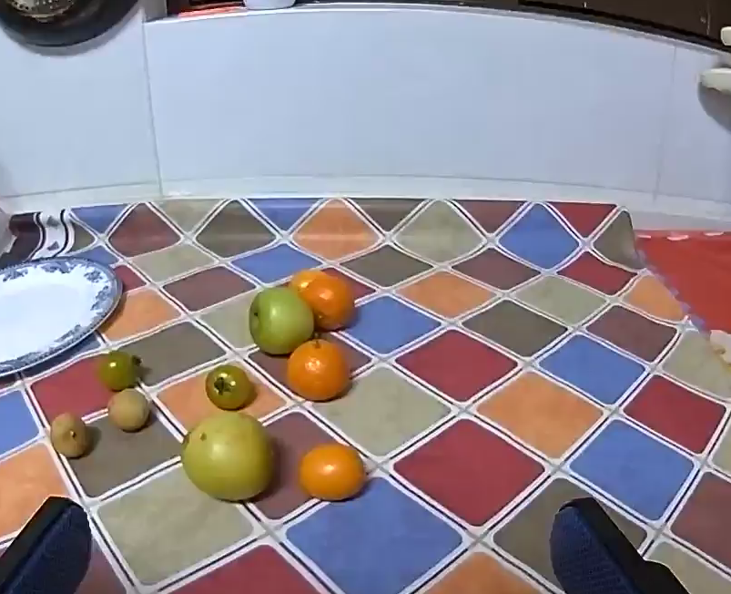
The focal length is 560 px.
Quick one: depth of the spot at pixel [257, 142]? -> 0.591 m.
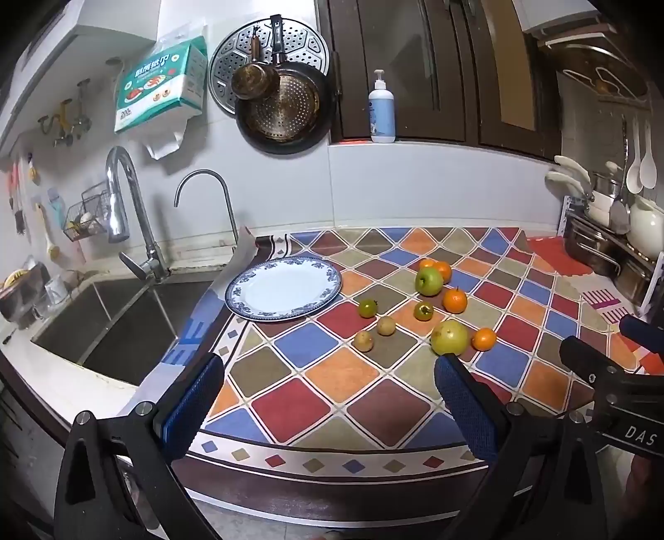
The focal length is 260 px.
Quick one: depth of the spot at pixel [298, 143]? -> 0.501 m.
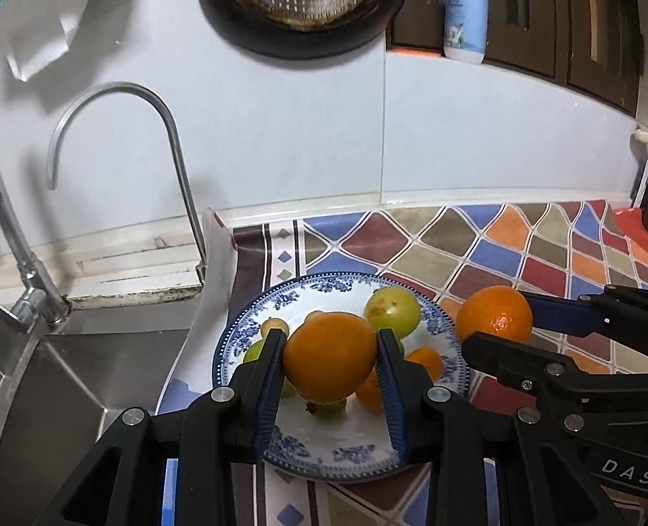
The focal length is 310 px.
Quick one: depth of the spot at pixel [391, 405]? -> 0.084 m.
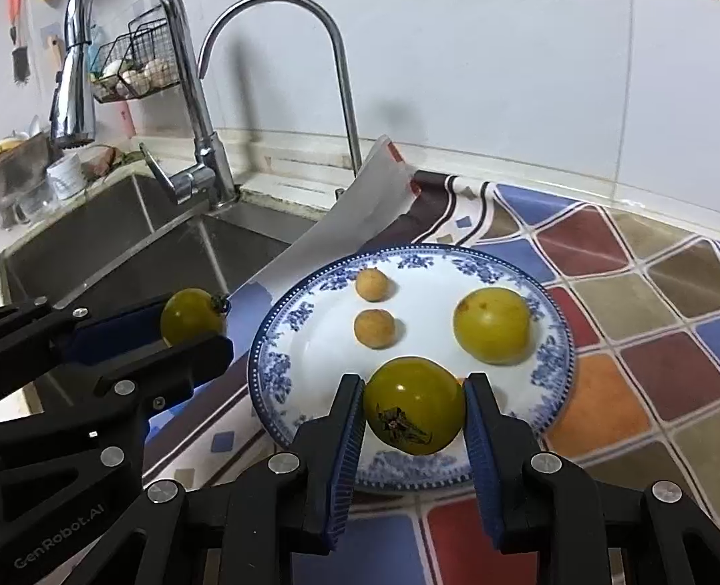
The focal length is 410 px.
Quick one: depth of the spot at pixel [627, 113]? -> 0.265 m.
